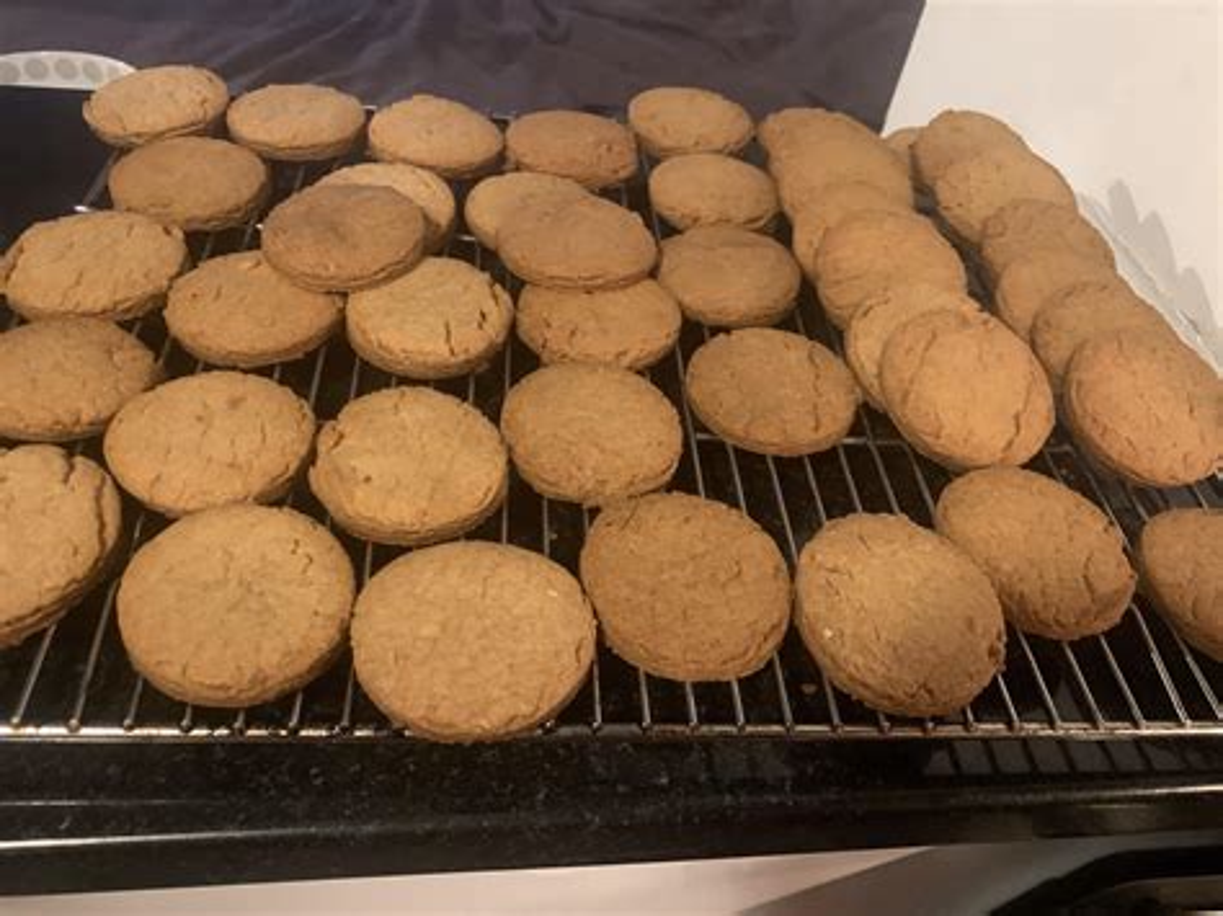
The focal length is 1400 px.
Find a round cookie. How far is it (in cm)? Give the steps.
Location: (473, 641)
Endpoints: (354, 646), (594, 636)
Apparent span = √((594 − 354)² + (646 − 636)²) = 240 px
Real span ≈ 7.0 cm
Depth = focal length × real span / apparent span = 1400 × 7.0 / 240 = 40.8 cm
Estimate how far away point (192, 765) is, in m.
0.388
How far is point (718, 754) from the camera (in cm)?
40.4
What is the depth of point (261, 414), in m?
0.458
